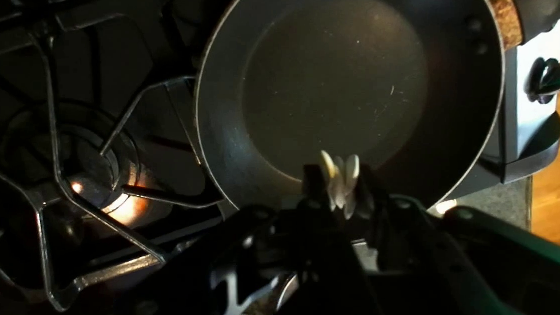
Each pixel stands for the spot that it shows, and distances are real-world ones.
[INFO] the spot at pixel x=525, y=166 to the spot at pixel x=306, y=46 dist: 296 millimetres
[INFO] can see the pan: yes
